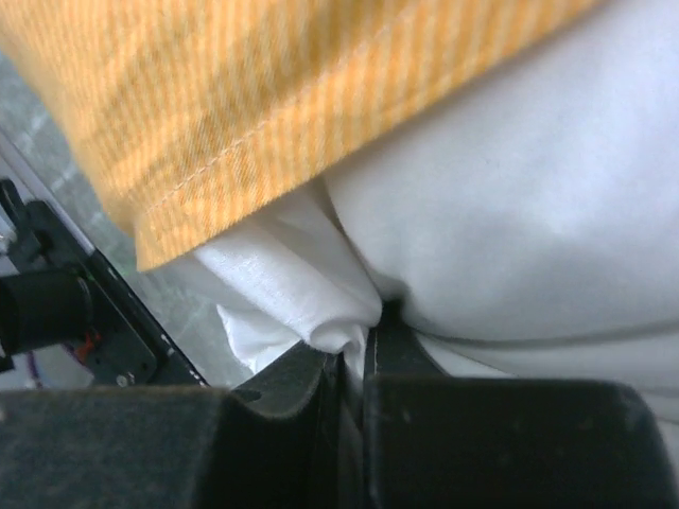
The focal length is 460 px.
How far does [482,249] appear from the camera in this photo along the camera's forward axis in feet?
0.287

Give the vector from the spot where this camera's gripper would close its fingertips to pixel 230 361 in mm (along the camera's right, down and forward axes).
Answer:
(-88, 61, 200)

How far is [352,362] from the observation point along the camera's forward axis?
0.305 feet

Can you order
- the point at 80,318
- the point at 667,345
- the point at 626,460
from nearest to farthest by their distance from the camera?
1. the point at 626,460
2. the point at 667,345
3. the point at 80,318

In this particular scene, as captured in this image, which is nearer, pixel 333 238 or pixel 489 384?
pixel 489 384

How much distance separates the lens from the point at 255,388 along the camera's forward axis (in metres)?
0.078

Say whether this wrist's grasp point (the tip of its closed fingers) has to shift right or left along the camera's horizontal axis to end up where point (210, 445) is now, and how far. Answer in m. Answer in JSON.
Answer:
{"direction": "left", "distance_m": 0.017}

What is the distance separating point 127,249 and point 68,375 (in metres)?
0.144

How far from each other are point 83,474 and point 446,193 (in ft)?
0.234

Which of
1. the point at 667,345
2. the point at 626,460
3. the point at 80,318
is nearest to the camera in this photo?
the point at 626,460

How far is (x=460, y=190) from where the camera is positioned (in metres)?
0.085

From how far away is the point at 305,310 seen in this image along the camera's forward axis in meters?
0.097

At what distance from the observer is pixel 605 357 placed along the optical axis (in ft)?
0.297

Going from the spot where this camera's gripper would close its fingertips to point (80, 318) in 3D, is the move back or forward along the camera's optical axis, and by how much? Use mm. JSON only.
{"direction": "forward", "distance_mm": 241}

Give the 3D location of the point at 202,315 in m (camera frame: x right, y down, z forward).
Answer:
(-0.103, 0.046, 0.359)

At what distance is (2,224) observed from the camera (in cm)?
46.7

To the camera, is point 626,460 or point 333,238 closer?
point 626,460

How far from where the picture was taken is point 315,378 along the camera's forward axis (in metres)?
0.082

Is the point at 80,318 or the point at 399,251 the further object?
the point at 80,318

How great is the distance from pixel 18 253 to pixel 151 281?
15.7 centimetres

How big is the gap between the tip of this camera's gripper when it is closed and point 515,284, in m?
0.067

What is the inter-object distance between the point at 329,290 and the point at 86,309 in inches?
14.20

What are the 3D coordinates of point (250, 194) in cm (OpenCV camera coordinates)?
(-1.7, -1.1, 8.9)

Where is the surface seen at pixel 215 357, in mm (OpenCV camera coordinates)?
(-92, 78, 357)

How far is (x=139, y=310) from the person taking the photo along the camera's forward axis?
390 millimetres
